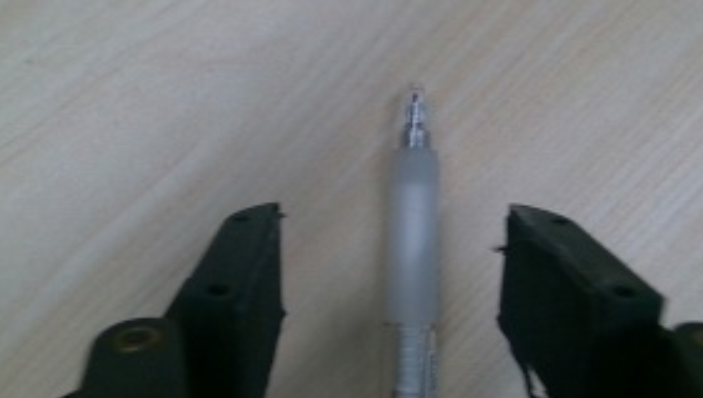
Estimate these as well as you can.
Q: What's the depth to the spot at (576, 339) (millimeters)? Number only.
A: 74
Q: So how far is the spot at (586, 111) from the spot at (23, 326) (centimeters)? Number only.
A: 14.3
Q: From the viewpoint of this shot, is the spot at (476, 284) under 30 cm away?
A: yep
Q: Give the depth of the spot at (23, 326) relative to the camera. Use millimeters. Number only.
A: 124
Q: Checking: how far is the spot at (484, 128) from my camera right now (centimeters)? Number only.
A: 13.1
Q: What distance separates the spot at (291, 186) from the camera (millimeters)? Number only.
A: 129
